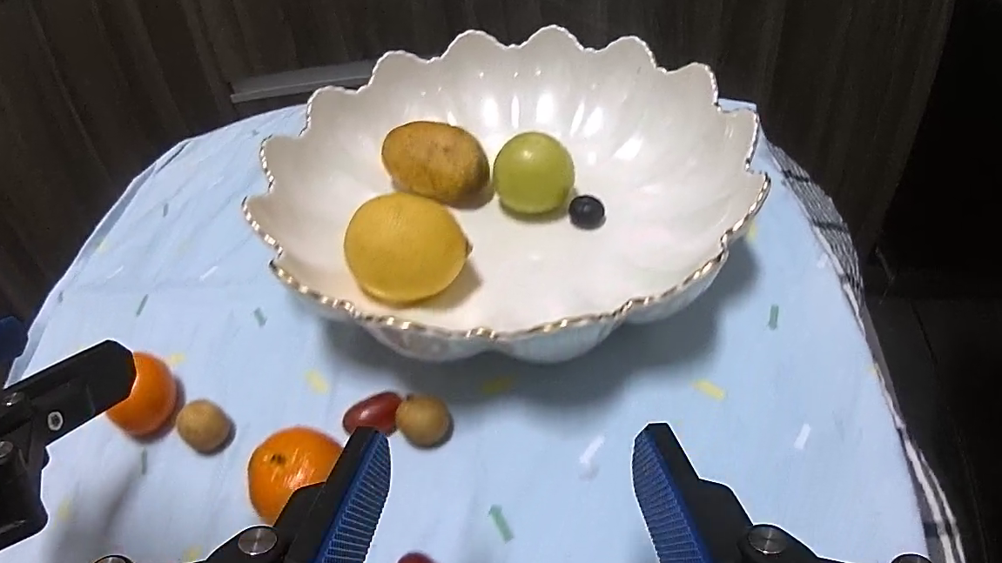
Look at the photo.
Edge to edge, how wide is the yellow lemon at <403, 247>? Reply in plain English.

For the yellow lemon at <403, 247>, the width is 5.6 centimetres.

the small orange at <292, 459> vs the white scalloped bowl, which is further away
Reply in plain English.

Of the small orange at <292, 459> and the white scalloped bowl, the more distant from the viewpoint is the white scalloped bowl.

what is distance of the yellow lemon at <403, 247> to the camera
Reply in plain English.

The camera sees the yellow lemon at <403, 247> at a depth of 24.5 centimetres.

